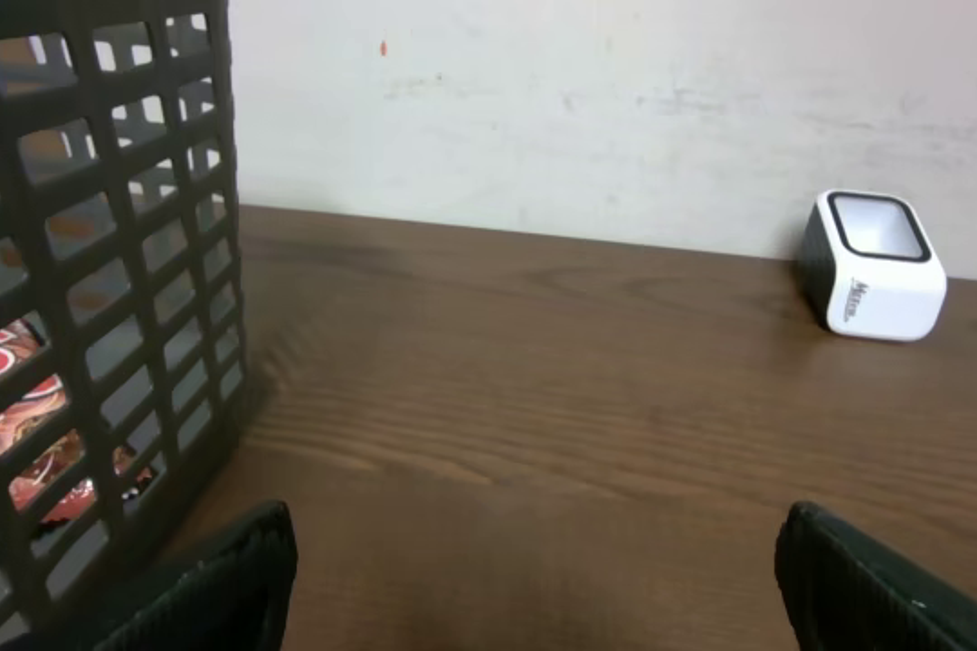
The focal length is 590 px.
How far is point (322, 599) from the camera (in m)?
0.257
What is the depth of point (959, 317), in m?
0.525
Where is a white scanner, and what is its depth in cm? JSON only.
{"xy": [876, 266], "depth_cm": 45.7}
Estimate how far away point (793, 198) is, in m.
0.574
